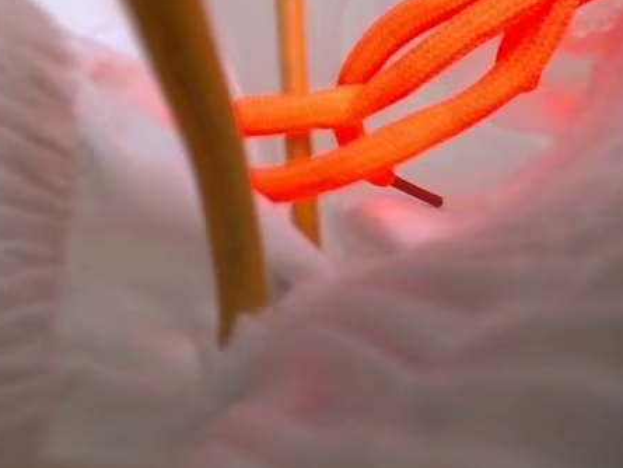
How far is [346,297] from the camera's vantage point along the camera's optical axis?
9.9 centimetres

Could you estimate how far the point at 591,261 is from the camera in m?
0.081

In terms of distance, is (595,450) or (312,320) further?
(312,320)

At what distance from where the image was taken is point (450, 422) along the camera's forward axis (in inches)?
2.85

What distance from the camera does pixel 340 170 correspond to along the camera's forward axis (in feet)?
0.399

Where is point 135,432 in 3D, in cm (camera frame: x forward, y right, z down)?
(10.9, -3.3, 3.7)

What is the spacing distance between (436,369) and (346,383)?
0.015 m

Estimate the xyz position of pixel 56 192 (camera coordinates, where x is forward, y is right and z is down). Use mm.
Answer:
(119, -53, -9)

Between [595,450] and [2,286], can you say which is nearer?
[595,450]

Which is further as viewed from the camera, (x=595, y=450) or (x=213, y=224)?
(x=213, y=224)

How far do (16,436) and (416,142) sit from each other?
9.6cm

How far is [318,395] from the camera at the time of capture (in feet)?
0.287

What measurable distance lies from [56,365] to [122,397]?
0.014 meters

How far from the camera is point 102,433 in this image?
10.9 cm

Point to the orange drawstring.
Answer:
[475, 70]

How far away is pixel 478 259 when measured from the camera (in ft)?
0.302

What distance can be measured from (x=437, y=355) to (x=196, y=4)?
0.260 feet

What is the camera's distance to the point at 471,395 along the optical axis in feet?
0.242
